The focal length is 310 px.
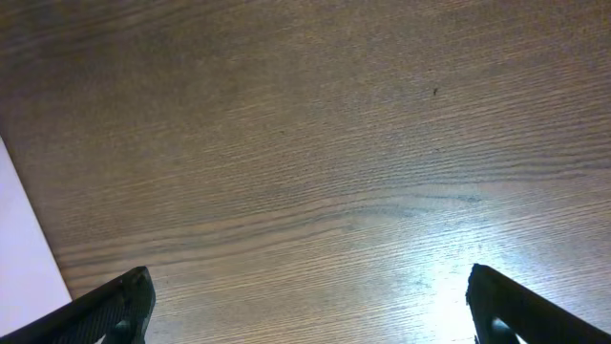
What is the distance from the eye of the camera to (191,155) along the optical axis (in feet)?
0.737

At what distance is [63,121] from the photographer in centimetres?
22.2

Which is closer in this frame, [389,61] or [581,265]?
[389,61]

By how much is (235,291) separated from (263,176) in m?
0.094

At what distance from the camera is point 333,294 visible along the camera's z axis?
0.240 meters

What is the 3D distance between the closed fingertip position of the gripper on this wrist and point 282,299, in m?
0.161

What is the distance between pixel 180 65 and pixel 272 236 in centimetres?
13.9

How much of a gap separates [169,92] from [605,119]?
1.013ft

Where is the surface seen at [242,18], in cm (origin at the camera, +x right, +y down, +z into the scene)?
(-4.1, -10.4, 21.0)

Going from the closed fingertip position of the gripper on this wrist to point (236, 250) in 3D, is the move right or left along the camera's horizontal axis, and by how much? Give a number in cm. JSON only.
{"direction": "left", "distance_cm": 5.0}

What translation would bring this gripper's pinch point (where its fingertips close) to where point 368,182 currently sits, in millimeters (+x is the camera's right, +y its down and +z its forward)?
(48, -26, 131)

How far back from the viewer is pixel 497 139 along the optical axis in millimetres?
220

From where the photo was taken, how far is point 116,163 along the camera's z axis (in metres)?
0.226

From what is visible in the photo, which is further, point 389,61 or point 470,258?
point 470,258

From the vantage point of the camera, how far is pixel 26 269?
23.9cm

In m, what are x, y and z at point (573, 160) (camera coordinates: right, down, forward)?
(0.196, -0.008, 0.222)

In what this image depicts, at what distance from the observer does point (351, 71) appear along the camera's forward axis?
0.703ft

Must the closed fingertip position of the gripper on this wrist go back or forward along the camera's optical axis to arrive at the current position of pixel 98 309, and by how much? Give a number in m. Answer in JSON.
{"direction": "back", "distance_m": 0.023}

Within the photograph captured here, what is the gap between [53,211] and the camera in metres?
0.233

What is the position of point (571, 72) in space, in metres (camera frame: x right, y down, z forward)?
(0.186, -0.068, 0.213)

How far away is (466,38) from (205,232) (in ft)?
0.759

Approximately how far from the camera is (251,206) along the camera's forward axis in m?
0.230

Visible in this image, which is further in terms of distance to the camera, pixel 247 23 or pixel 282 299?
pixel 282 299

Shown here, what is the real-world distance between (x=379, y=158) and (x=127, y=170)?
18.5cm

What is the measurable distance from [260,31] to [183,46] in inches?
2.13
